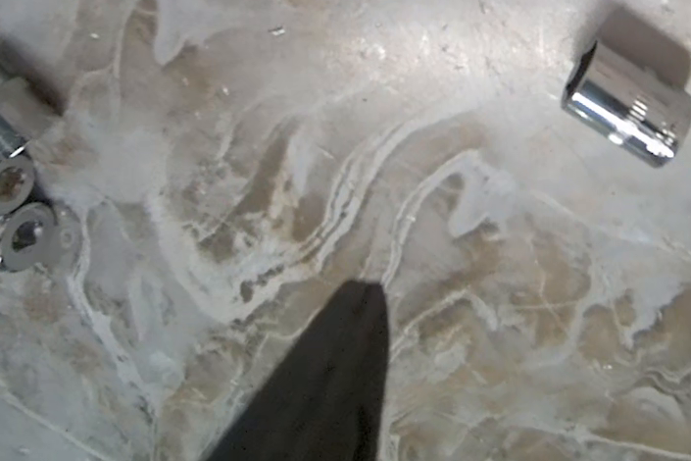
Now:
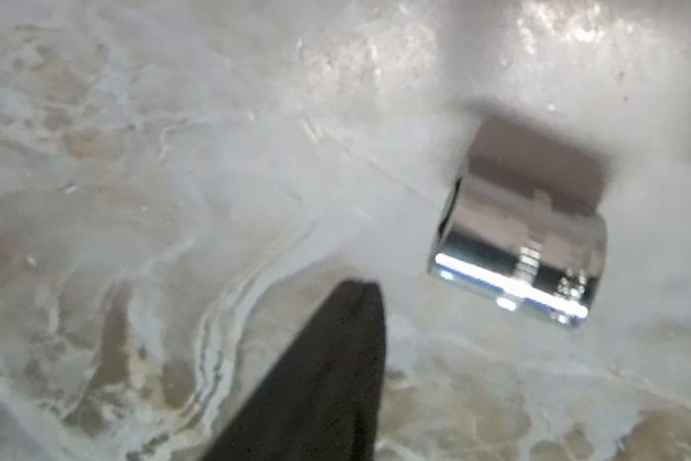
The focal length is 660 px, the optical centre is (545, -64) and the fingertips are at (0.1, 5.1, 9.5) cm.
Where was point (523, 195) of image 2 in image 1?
[637, 66]
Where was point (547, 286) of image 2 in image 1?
[648, 132]
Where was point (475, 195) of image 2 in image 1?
[603, 59]
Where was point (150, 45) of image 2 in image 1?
out of view
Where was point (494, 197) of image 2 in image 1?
[617, 63]
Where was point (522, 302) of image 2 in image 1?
[628, 139]
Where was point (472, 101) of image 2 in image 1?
out of view
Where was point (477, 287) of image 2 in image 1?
[597, 123]
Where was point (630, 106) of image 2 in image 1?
out of view
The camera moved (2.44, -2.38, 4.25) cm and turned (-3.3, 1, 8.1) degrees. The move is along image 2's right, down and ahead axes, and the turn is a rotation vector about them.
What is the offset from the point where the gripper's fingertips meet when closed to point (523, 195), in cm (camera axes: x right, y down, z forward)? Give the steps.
Same point in image 1: (637, 66)
Lens distortion: small
Without the rotation = (637, 66) rotated by (3.3, -1, -8.1) degrees = (639, 14)
Disparity in y = 14 − 195 = -181 px
Pixels from centre = 14 − (-64) = 78 px
Depth = (focal length × move down − pixels from centre × move ahead) / disparity = (660 × (-2.38) − 78 × 4.25) / (-181) = (-1570.8 − 331.5) / (-181) = -1902.3 / (-181) = 10.5 cm
Right of the camera ≈ -0.3 cm
Down from the camera ≈ 3.8 cm
Offset = (right, down, depth) − fingertips = (-0.3, 3.8, 10.5) − (0.1, 5.1, 9.5) = (-0.4, -1.3, 1.0) cm
Would the fingertips close on that exact spot? maybe
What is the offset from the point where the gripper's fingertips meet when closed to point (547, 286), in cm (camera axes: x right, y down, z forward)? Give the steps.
Same point in image 1: (648, 132)
Lens distortion: small
Without the rotation = (648, 132) rotated by (3.3, -1, -8.1) degrees = (658, 76)
Disparity in y = 76 − 286 = -210 px
Pixels from centre = 76 − (-64) = 140 px
Depth = (focal length × move down − pixels from centre × move ahead) / disparity = (660 × (-2.38) − 140 × 4.25) / (-210) = (-1570.8 − 595) / (-210) = -2165.8 / (-210) = 10.3 cm
Right of the camera ≈ 0.0 cm
Down from the camera ≈ 5.1 cm
Offset = (right, down, depth) − fingertips = (0.0, 5.1, 10.3) − (0.1, 5.1, 9.5) = (-0.1, 0.0, 0.8) cm
Would the fingertips close on that exact spot? maybe
